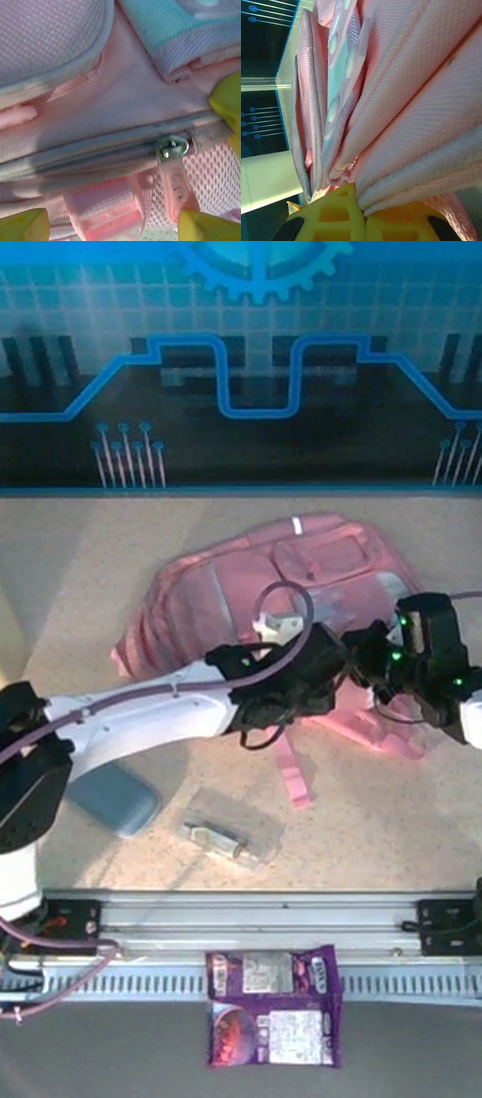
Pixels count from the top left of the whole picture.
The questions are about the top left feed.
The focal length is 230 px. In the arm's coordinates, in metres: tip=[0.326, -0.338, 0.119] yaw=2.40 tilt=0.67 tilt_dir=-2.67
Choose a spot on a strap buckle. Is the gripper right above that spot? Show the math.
Strap buckle: pixel (104, 215)
Where the gripper would land: (109, 218)
Offset right in the image: about -0.002 m
Offset up in the image: about 0.001 m
Image right, in the arm's axes = (cos(yaw), sin(yaw)) = (cos(2.40), sin(2.40)) = (-0.737, 0.675)
Image up, in the arm's axes = (-sin(yaw), cos(yaw)) = (-0.675, -0.737)
Move = offset right * image right + offset up * image up = -0.002 * (-0.737, 0.675) + 0.001 * (-0.675, -0.737) = (0.001, -0.002) m
Target = tip + move = (0.326, -0.338) + (0.001, -0.002) = (0.327, -0.340) m
Length of the move = sqrt(0.001^2 + (-0.002)^2) = 0.002 m
Lined up (within 0.02 m)? 0.002 < 0.02, so yes
